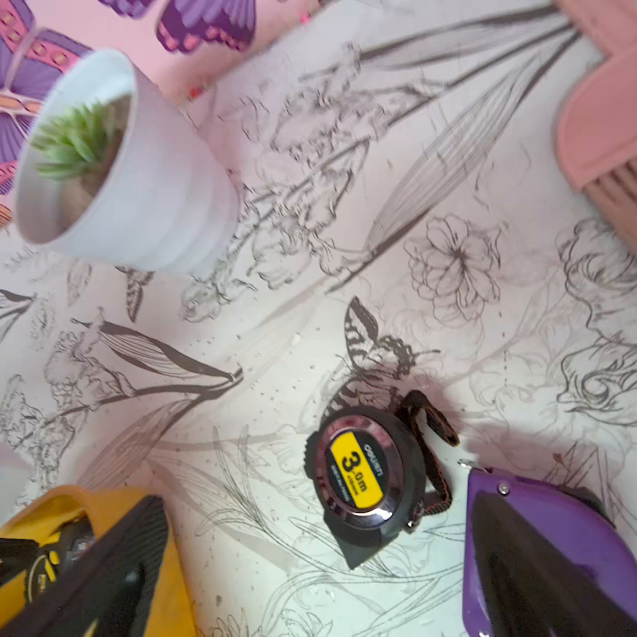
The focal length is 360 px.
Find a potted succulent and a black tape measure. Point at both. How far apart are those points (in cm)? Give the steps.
Potted succulent: pixel (127, 195), depth: about 20.7 cm
Black tape measure: pixel (371, 463), depth: about 17.8 cm
Difference across the image: about 19.1 cm
Depth difference = 20.7 - 17.8 = 2.9 cm
Straight-line distance = sqrt(difference across the image^2 + depth difference^2) = sqrt(19.1^2 + 2.9^2) = 19.3 cm
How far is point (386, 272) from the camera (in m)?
0.23
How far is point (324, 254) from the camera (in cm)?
26.0
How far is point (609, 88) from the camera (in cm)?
19.0
